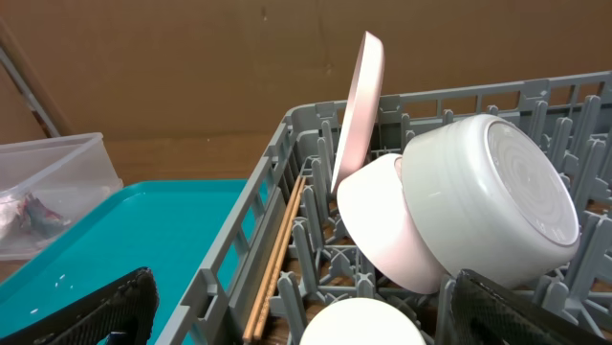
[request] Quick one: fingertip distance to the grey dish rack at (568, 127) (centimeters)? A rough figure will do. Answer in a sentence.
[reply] The grey dish rack at (568, 127) sits 40 cm from the gripper's fingertips.
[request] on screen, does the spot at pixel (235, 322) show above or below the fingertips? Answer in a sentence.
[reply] In the image, the spot at pixel (235, 322) is below the fingertips.
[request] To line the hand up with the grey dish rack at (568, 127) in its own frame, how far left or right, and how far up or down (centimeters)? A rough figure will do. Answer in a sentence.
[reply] Aligning the claw with the grey dish rack at (568, 127) in the end effector's frame takes 30 cm to the right and 3 cm down.
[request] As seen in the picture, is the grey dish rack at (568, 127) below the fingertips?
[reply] No.
